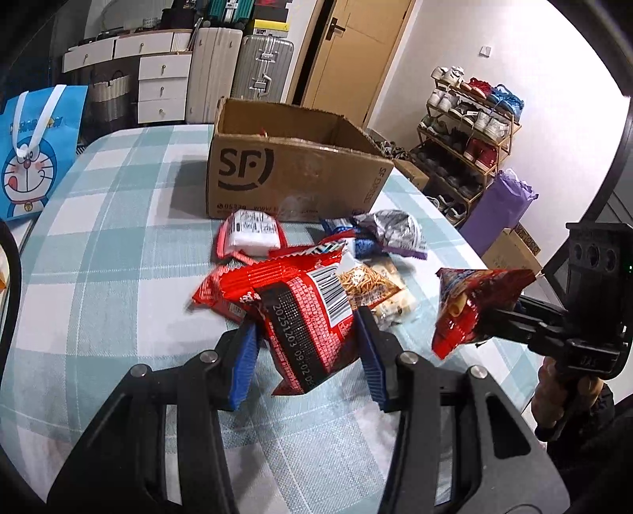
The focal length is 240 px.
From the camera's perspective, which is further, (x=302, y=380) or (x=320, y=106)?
(x=320, y=106)

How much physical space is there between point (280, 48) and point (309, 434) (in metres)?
2.327

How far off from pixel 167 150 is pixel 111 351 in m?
0.455

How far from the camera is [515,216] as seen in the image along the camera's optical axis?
142.0cm

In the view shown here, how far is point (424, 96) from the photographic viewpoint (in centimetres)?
216.3

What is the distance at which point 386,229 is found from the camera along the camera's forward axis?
34.7 centimetres

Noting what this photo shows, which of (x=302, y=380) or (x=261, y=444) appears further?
(x=261, y=444)

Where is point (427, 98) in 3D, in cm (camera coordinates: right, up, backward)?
(132.8, 171.7, -214.3)

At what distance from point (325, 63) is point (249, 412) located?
2.899m

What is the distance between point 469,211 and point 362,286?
7.105 ft

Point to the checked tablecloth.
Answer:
(119, 245)

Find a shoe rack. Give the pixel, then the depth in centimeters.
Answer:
(467, 127), 167.4 centimeters

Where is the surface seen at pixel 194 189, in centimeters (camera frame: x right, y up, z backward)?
(-20.2, 10.6, -38.3)

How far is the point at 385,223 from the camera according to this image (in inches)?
13.83

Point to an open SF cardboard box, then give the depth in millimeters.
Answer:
[293, 170], 305 millimeters

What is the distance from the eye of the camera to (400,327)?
29.3 cm

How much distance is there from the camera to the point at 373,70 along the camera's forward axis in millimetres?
2336

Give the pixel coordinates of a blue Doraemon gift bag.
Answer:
(36, 150)

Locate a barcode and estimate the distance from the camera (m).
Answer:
(330, 294), 0.109 m

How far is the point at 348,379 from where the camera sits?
0.766ft

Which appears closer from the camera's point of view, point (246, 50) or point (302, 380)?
point (302, 380)

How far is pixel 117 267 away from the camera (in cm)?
23.8
